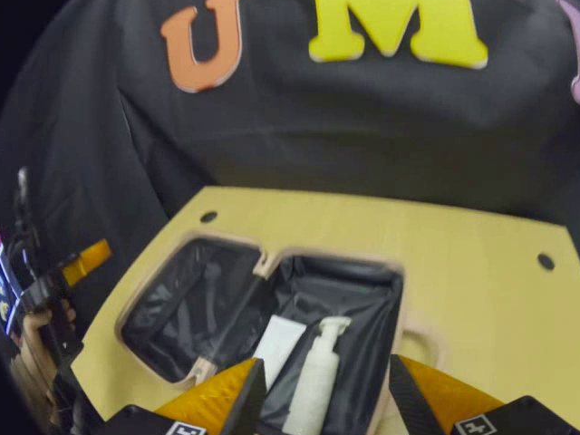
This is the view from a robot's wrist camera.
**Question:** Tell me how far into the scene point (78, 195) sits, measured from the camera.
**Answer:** 67.1 centimeters

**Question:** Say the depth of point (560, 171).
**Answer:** 46.0 centimeters

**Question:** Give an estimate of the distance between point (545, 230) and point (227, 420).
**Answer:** 71.3 centimeters

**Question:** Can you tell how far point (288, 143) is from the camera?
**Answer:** 66.4 centimeters

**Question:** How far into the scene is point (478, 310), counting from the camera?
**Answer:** 38.5 centimeters

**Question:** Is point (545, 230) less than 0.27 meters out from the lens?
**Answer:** no

